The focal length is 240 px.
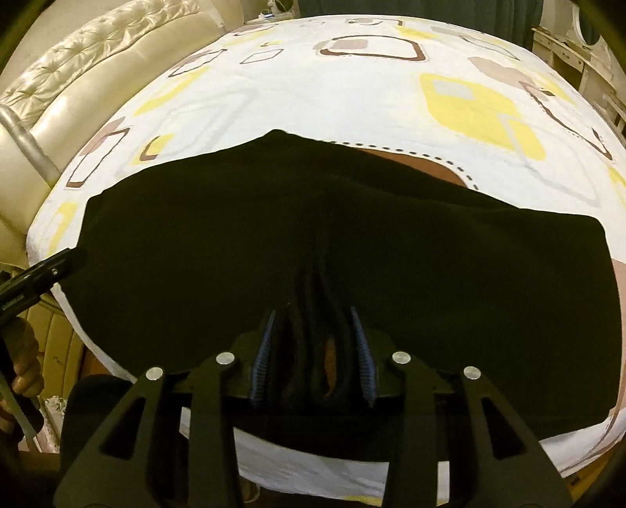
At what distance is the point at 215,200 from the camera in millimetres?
186

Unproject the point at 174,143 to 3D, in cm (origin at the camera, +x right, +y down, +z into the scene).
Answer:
(-21.6, -16.9, 30.3)

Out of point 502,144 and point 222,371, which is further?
point 502,144

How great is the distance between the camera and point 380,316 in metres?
0.12

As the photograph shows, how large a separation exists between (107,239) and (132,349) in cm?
13.8

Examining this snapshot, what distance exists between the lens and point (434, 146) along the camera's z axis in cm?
20.5

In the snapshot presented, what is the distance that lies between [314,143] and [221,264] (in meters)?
0.13

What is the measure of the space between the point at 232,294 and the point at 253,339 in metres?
0.06

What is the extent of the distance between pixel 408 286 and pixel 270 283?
0.259 feet

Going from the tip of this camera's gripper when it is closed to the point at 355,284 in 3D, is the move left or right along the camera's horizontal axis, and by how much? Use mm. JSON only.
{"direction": "right", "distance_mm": 22}

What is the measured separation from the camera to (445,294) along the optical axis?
4.58 inches

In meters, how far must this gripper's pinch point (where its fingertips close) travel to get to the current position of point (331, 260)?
0.03

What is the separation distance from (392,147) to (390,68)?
0.843ft

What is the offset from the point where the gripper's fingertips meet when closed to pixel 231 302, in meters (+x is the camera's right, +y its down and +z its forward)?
(-0.050, -0.006, 0.009)

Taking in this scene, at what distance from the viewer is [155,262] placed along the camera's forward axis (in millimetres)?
164

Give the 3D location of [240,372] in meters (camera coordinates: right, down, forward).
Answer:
(-0.024, 0.040, 0.070)

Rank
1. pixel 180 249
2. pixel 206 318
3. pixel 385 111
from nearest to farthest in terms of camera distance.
pixel 206 318
pixel 180 249
pixel 385 111

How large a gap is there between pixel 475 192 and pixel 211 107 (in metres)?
0.42

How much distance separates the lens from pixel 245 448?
0.11 m

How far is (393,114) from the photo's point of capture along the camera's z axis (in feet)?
0.79

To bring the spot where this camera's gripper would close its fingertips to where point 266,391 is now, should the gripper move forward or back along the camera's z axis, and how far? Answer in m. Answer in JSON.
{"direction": "back", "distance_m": 0.062}

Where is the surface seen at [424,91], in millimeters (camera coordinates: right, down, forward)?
(163, -235, 266)

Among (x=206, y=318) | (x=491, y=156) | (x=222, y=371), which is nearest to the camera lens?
(x=222, y=371)

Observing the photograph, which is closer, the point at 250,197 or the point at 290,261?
the point at 290,261

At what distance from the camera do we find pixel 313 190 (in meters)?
0.17

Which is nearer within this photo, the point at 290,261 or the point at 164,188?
the point at 290,261

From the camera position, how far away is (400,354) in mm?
74
